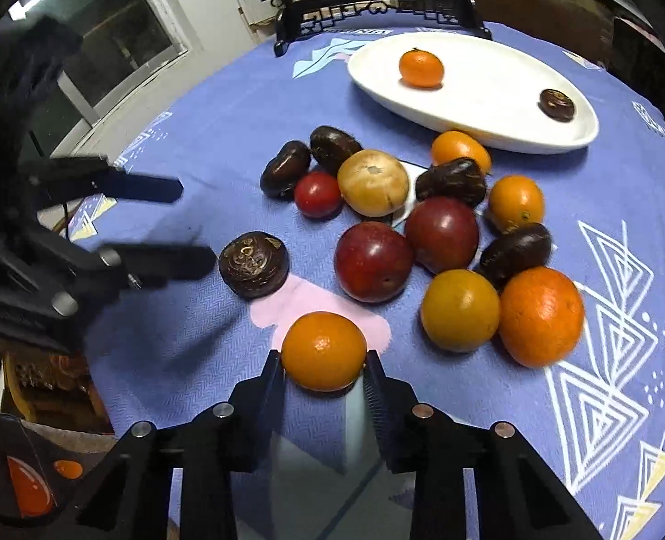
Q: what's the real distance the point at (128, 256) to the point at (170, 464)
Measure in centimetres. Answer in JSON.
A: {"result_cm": 7.2}
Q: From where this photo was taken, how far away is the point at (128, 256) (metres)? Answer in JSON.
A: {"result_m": 0.082}
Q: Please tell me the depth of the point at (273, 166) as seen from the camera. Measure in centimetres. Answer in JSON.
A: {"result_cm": 17.1}
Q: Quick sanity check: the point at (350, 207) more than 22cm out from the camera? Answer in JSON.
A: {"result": false}
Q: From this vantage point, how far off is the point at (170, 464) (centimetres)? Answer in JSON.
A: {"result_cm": 5.6}
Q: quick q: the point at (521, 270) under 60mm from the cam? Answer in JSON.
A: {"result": false}
